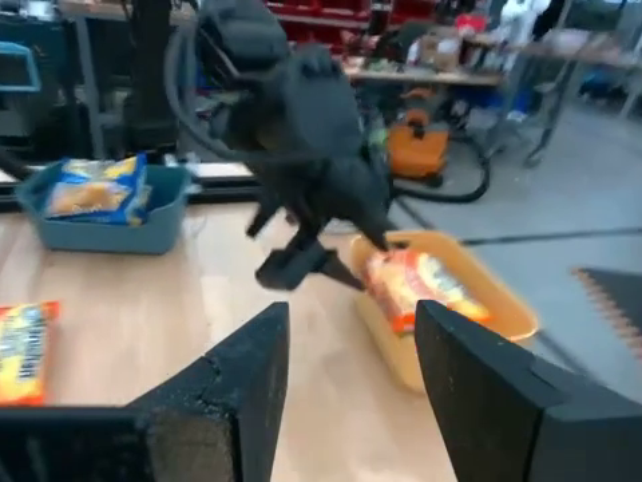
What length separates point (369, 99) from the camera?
3251 millimetres

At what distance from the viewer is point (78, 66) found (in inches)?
92.77

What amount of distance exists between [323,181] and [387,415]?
22.4 cm

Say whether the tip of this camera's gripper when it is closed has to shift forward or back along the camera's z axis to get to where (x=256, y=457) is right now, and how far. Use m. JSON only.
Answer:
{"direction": "back", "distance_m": 0.039}

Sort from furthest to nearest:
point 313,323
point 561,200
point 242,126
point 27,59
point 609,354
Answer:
point 561,200 > point 27,59 > point 609,354 > point 313,323 > point 242,126

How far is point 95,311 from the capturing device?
0.47 m

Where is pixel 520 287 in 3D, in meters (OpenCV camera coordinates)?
(0.988, 0.229, 2.162)

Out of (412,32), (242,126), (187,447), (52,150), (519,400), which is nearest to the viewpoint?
(187,447)

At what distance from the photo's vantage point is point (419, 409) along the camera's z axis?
0.41 meters

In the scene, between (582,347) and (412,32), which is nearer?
(582,347)

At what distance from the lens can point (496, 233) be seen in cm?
264.0

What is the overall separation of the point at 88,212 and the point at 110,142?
8.348 feet

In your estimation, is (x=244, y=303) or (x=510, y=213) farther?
(x=510, y=213)

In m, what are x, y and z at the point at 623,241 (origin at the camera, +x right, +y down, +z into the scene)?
(1.893, 0.005, 2.739)

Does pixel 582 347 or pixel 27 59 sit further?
pixel 27 59

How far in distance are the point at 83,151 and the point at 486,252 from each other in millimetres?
2486

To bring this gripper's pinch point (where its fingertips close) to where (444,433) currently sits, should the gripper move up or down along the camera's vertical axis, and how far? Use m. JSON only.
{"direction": "down", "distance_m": 0.020}

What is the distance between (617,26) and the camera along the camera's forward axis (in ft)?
15.55

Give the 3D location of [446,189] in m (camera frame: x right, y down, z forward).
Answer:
(0.881, -0.363, 3.089)

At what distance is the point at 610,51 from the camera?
16.284 feet

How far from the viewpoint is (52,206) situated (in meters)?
0.53

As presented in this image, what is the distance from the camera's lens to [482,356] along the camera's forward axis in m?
0.07

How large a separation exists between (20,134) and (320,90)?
2.78m

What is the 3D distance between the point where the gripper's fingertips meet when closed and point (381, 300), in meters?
0.36

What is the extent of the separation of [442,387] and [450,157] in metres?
3.77

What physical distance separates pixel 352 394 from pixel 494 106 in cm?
367.5

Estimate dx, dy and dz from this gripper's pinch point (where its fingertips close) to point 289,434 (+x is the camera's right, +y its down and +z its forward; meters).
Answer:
(-0.035, 0.148, 0.264)
